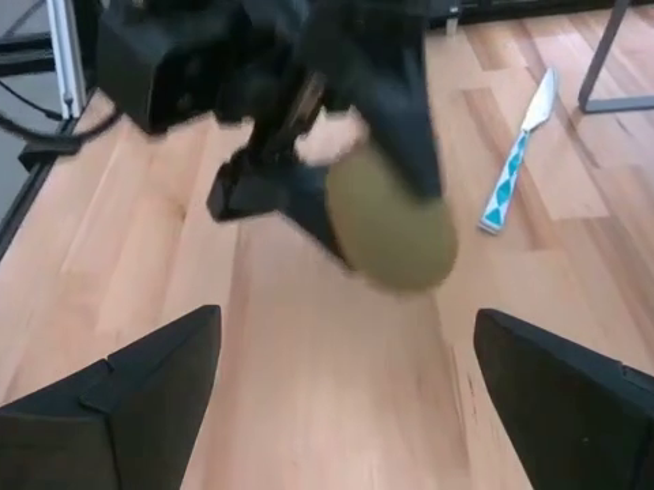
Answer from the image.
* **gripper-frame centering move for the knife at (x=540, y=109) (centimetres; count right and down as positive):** [19.0, -3.4]
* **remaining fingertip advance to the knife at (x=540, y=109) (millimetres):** 314
